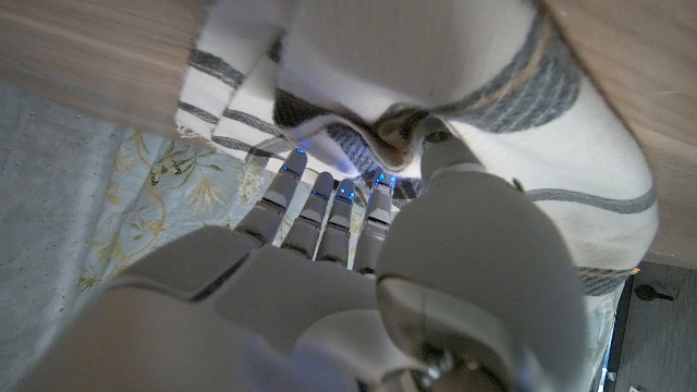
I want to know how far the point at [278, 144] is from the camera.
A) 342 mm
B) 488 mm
A) 342 mm

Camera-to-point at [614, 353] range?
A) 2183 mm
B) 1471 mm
B) 1471 mm

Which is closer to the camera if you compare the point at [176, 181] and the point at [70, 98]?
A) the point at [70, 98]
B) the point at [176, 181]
A) the point at [70, 98]

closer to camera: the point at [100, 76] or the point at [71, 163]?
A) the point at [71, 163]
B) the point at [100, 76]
B) the point at [100, 76]

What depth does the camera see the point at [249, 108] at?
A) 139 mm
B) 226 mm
B) 226 mm

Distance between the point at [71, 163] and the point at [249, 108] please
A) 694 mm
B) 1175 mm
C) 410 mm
A) 694 mm

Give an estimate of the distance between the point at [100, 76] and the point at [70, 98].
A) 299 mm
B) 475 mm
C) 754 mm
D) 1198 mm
A) 299 mm

